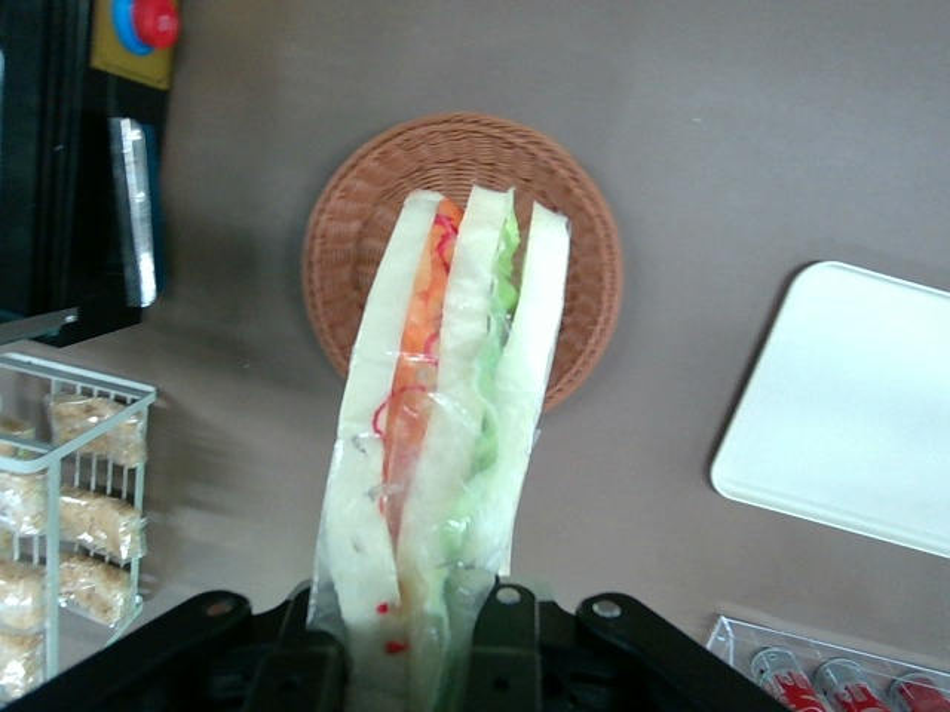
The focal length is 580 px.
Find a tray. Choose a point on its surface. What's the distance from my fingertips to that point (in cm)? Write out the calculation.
Where the fingertips would meet: pixel (436, 548), depth ~ 16.3 cm
Tray: pixel (846, 416), depth ~ 59.0 cm
Forward = object depth - fingertip depth = 59.0 - 16.3 = 42.7 cm
Right of the fingertips ~ 39.2 cm
Down from the fingertips ~ 0.2 cm
Distance = sqrt(forward**2 + right**2 + down**2) = sqrt(42.7**2 + 39.2**2 + 0.2**2) = 58.0 cm
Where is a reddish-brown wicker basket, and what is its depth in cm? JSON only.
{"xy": [355, 236], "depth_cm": 56.1}
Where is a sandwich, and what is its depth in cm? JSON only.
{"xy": [444, 445], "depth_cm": 12.3}
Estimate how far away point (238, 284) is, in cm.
60.2
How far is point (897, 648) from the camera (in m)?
0.674
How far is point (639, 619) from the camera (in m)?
0.106
